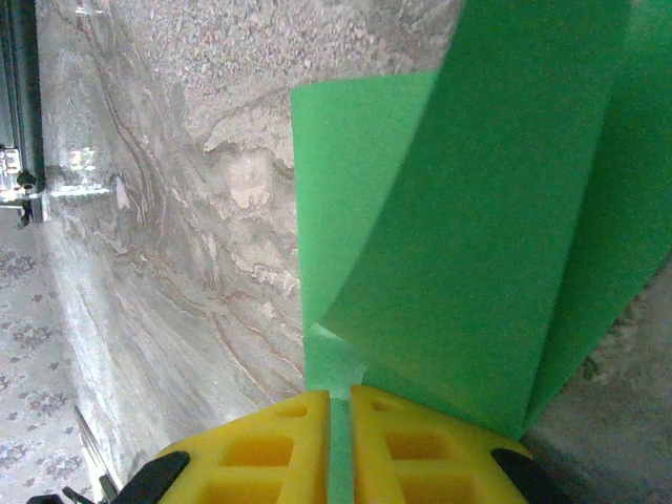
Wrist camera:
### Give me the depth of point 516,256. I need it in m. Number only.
0.060

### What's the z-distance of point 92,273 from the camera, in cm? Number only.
31.9

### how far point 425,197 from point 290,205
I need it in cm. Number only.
4.2

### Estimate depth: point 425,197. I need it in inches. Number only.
2.8

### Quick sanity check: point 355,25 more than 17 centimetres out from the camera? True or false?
false

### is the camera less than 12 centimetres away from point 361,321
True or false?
true

